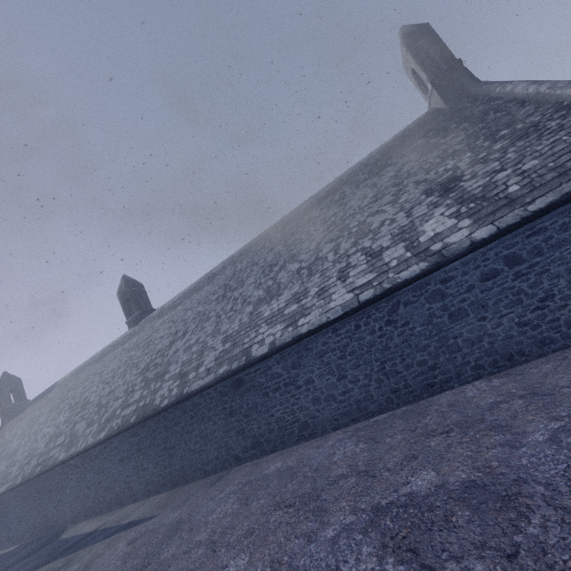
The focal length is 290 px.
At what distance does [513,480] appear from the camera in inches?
141

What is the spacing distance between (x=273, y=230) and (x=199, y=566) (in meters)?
13.4

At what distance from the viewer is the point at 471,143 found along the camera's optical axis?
30.2 ft

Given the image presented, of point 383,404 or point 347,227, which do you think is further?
point 347,227

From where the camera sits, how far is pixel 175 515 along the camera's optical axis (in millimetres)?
8133

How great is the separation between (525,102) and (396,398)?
9848 millimetres

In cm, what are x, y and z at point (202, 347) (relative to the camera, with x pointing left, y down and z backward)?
(346, 257, -1183)

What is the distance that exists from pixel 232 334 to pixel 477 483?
854cm

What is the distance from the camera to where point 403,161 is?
36.8 ft

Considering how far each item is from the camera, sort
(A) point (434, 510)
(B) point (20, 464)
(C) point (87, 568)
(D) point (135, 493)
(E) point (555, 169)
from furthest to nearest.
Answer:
(B) point (20, 464) > (D) point (135, 493) > (C) point (87, 568) > (E) point (555, 169) > (A) point (434, 510)

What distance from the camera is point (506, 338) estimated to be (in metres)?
6.55

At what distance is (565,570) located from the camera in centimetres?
244

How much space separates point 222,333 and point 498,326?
29.5 ft

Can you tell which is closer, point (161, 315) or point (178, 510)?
point (178, 510)

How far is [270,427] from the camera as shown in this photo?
906cm

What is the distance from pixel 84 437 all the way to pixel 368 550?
14847mm

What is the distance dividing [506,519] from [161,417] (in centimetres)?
1092

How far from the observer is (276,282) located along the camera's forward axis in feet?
37.5

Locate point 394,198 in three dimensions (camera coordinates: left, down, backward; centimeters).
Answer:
(-381, -303, -995)

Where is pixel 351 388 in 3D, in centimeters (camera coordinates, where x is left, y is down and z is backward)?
(-184, 289, -802)

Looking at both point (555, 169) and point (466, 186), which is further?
point (466, 186)

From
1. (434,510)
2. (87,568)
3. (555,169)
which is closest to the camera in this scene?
(434,510)

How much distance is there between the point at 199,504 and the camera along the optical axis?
26.3 ft
